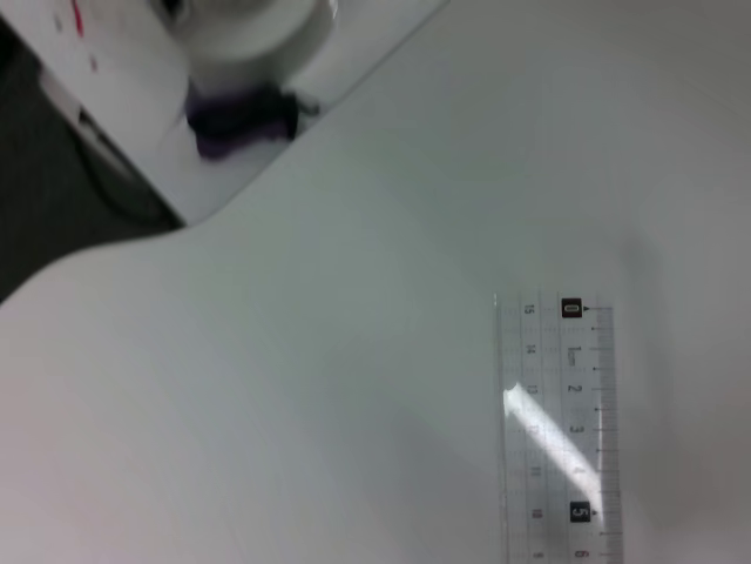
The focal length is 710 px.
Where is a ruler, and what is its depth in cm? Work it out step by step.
Position in the image: (556, 340)
Edge pixels: (501, 430), (616, 426)
Apparent size = sqrt((616 - 501)**2 + (430 - 426)**2) = 115 px
Physical size ~ 3.8 cm
Depth = focal length * physical size / apparent size = 710 * 3.8 / 115 = 23.5 cm
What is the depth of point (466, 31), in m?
0.247
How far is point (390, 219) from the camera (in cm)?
24.3
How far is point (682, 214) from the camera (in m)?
0.243
